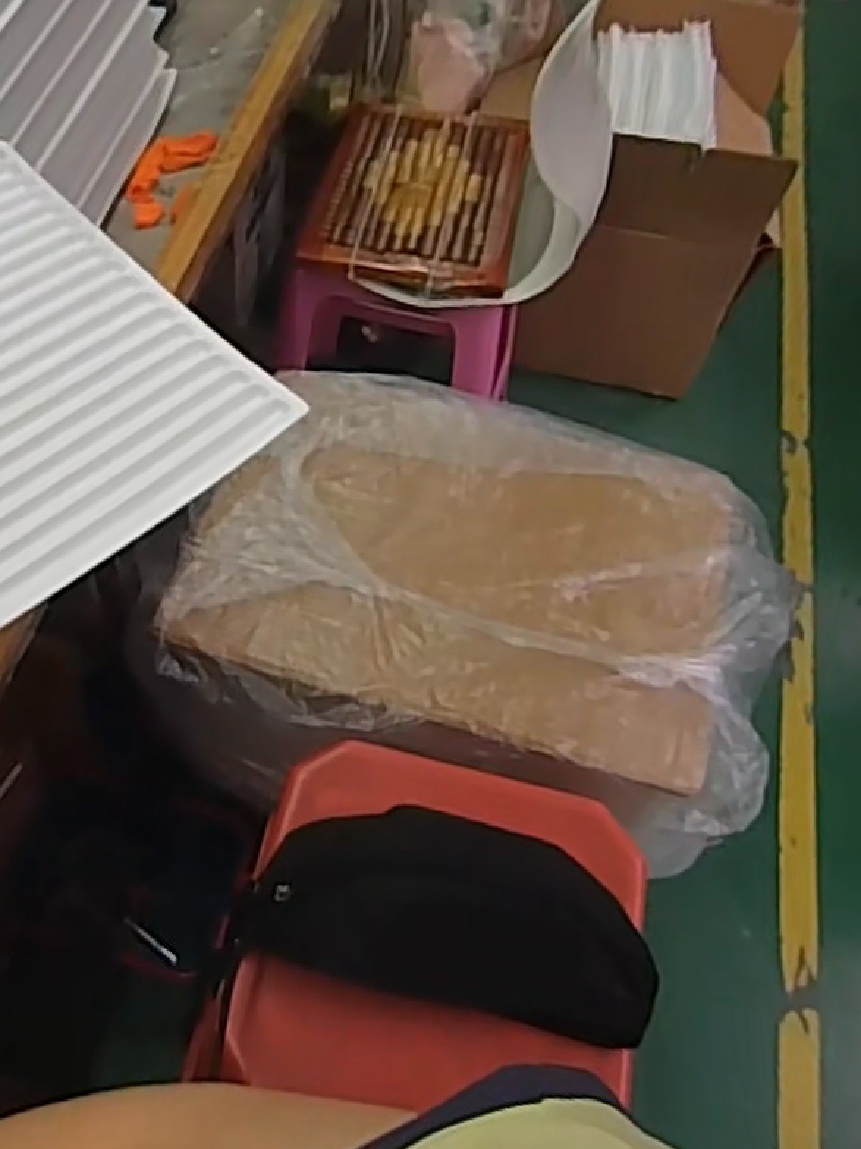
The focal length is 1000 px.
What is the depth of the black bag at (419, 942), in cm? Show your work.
Opposite edges: (250, 884), (659, 986)
True size: about 30.1 cm
Size in the image = sqrt((659 - 250)^2 + (986 - 884)^2) = 422 px
Depth = focal length * true size / size in the image = 1000 * 30.1 / 422 = 71.3 cm
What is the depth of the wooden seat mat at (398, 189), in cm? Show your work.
Opposite edges: (316, 191), (516, 226)
True size: about 25.9 cm
Size in the image = sqrt((516 - 316)^2 + (226 - 191)^2) = 203 px
Depth = focal length * true size / size in the image = 1000 * 25.9 / 203 = 127.6 cm
